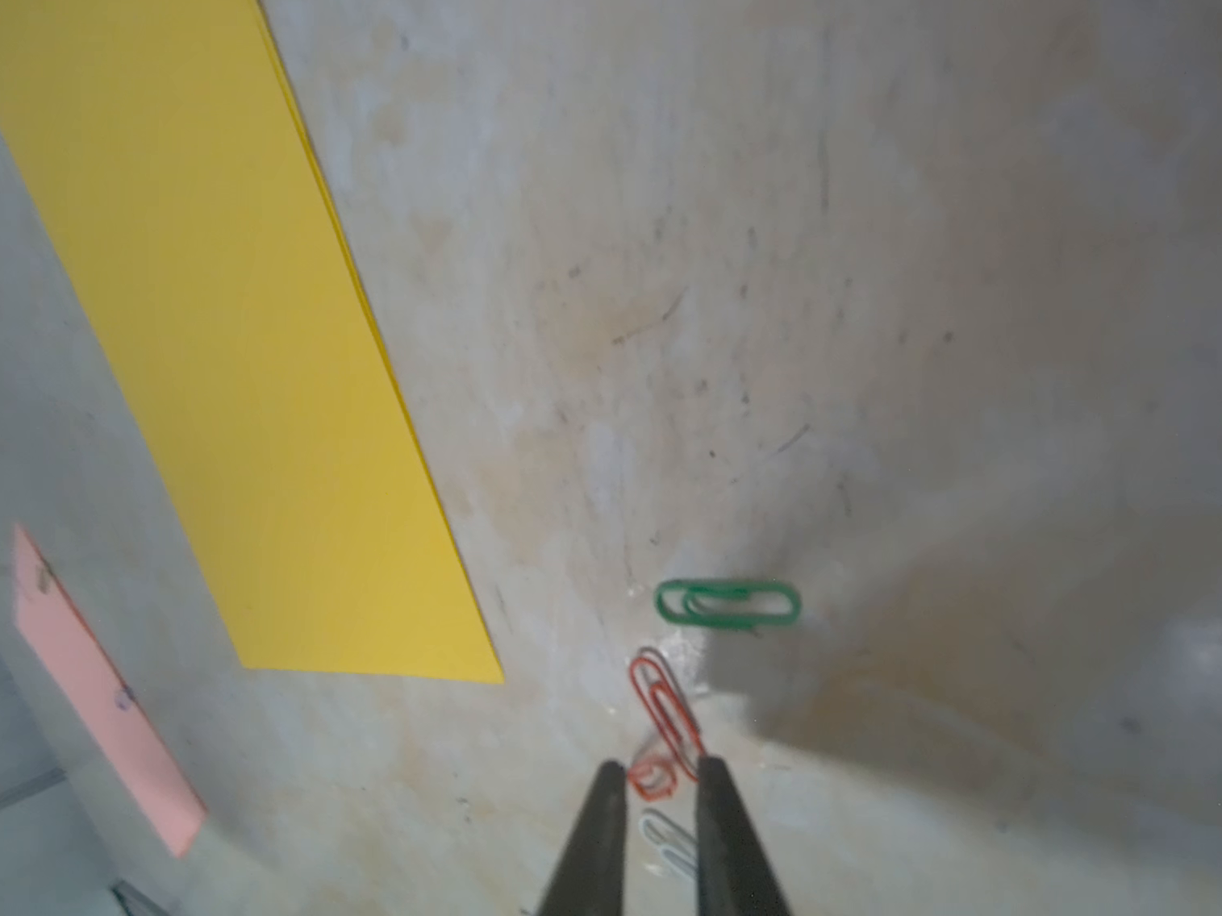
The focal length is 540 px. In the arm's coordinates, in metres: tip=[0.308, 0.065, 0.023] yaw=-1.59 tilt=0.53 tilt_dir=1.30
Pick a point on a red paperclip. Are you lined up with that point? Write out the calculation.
Red paperclip: pixel (665, 707)
Spot straight below the gripper: (701, 723)
Gap right in the picture ≈ -0.008 m
Gap up in the picture ≈ 0.000 m
Picture right, in the arm's axes = (cos(yaw), sin(yaw)) = (cos(-1.59), sin(-1.59)) = (-0.019, -1.000)
Picture up, in the arm's axes = (-sin(yaw), cos(yaw)) = (1.000, -0.019)
Move = gap right · picture right + gap up · picture up = -0.008 · (-0.019, -1.000) + 0.000 · (1.000, -0.019) = (0.000, 0.008) m
Goal = tip + move = (0.308, 0.065) + (0.000, 0.008) = (0.308, 0.073) m
Distance to move = √(0.000² + 0.008²) = 0.008 m
Lined up (within 0.02 m)? 0.008 < 0.02, so yes
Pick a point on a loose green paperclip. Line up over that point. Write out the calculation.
Loose green paperclip: pixel (728, 603)
Spot straight below the gripper: (701, 723)
Gap right in the picture ≈ 0.004 m
Gap up in the picture ≈ 0.027 m
Picture right, in the arm's axes = (cos(yaw), sin(yaw)) = (cos(-1.59), sin(-1.59)) = (-0.019, -1.000)
Picture up, in the arm's axes = (-sin(yaw), cos(yaw)) = (1.000, -0.019)
Move = gap right · picture right + gap up · picture up = 0.004 · (-0.019, -1.000) + 0.027 · (1.000, -0.019) = (0.027, -0.005) m
Goal = tip + move = (0.308, 0.065) + (0.027, -0.005) = (0.335, 0.060) m
Distance to move = √(0.027² + (-0.005)²) = 0.027 m
Lined up before the move (within 0.02 m)? 0.027 ≥ 0.02, so no
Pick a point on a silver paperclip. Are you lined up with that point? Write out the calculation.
Silver paperclip: pixel (670, 848)
Spot straight below the gripper: (701, 723)
Gap right in the picture ≈ -0.006 m
Gap up in the picture ≈ -0.036 m
Picture right, in the arm's axes = (cos(yaw), sin(yaw)) = (cos(-1.59), sin(-1.59)) = (-0.019, -1.000)
Picture up, in the arm's axes = (-sin(yaw), cos(yaw)) = (1.000, -0.019)
Move = gap right · picture right + gap up · picture up = -0.006 · (-0.019, -1.000) + (-0.036) · (1.000, -0.019) = (-0.036, 0.007) m
Goal = tip + move = (0.308, 0.065) + (-0.036, 0.007) = (0.272, 0.072) m
Distance to move = √((-0.036)² + 0.007²) = 0.037 m
Lined up (within 0.02 m)? 0.037 ≥ 0.02, so no
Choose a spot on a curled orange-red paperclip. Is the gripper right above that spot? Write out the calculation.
Curled orange-red paperclip: pixel (650, 773)
Spot straight below the gripper: (701, 723)
Gap right in the picture ≈ -0.012 m
Gap up in the picture ≈ -0.018 m
Picture right, in the arm's axes = (cos(yaw), sin(yaw)) = (cos(-1.59), sin(-1.59)) = (-0.019, -1.000)
Picture up, in the arm's axes = (-sin(yaw), cos(yaw)) = (1.000, -0.019)
Move = gap right · picture right + gap up · picture up = -0.012 · (-0.019, -1.000) + (-0.018) · (1.000, -0.019) = (-0.018, 0.012) m
Goal = tip + move = (0.308, 0.065) + (-0.018, 0.012) = (0.290, 0.077) m
Distance to move = √((-0.018)² + 0.012²) = 0.022 m
Lined up (within 0.02 m)? 0.022 ≥ 0.02, so no
